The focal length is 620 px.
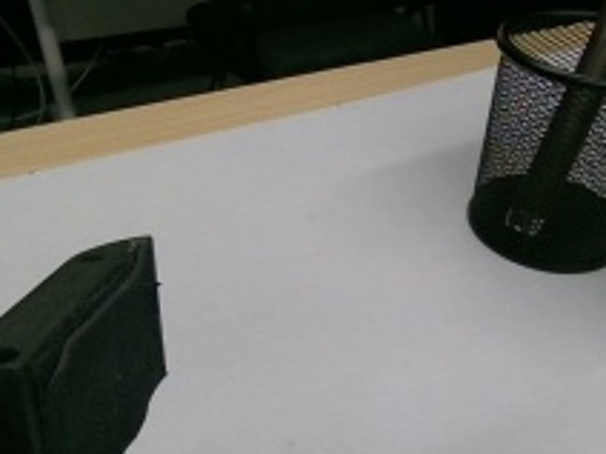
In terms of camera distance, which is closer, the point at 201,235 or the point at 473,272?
the point at 473,272

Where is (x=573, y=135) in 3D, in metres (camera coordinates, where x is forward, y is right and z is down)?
(0.255, 0.114, -0.039)

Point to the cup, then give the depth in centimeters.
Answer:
[587, 144], 25.5 centimeters

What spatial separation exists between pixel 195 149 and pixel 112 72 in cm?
173.0

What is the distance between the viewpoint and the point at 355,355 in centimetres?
25.3

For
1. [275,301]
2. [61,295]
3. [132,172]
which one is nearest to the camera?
[61,295]

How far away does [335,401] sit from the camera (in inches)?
9.22

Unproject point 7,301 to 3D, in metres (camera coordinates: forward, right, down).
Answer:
(0.280, -0.128, 0.033)

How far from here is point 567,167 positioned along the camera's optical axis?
264 millimetres

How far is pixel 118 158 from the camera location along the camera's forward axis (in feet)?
1.25

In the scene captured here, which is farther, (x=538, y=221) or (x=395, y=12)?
(x=395, y=12)

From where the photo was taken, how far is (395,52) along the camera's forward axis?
43.12 inches

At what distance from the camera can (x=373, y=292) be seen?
0.28m

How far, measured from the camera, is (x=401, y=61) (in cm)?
54.8

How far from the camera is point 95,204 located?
13.44 inches

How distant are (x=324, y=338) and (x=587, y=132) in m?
0.14

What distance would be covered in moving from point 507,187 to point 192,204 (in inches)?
6.47
